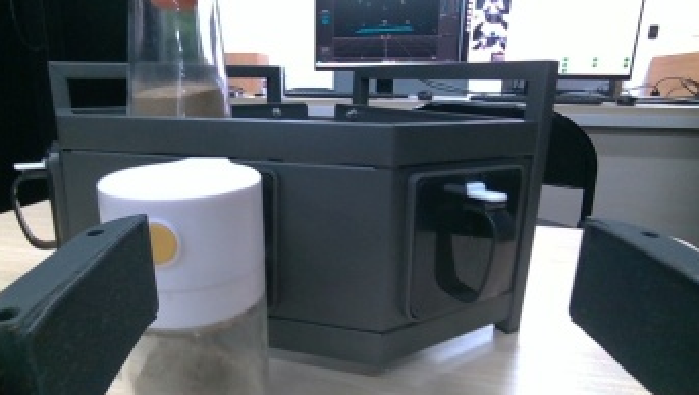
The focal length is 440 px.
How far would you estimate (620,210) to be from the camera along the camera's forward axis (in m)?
1.59

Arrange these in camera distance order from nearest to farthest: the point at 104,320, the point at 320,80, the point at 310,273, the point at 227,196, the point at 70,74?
the point at 104,320
the point at 227,196
the point at 310,273
the point at 70,74
the point at 320,80

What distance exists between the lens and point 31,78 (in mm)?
1417

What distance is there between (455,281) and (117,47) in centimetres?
153.3

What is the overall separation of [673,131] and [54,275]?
1821 mm

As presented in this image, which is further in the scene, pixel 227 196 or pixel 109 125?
pixel 109 125

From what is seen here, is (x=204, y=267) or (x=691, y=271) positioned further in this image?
(x=204, y=267)

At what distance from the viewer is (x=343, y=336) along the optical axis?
24.7 centimetres

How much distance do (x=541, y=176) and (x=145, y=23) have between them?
261mm

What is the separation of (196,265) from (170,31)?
0.18 meters

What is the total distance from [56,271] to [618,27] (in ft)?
6.67

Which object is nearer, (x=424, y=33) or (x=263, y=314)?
(x=263, y=314)

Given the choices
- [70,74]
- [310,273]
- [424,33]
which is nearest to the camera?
[310,273]

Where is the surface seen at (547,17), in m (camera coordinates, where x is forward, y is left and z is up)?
(1.752, -0.754, 0.692)

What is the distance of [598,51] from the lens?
1731mm

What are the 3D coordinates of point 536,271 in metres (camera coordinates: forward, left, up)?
(0.420, -0.173, -0.069)

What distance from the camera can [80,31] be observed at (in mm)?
1432

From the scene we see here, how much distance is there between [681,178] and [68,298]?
1849 millimetres

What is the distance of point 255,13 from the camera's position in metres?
3.57

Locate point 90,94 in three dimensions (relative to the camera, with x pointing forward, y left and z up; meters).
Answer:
(1.430, 0.867, 0.345)

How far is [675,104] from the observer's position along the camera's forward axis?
62.57 inches

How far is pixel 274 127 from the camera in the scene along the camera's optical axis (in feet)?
0.76

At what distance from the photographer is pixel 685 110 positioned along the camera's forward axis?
1479 mm
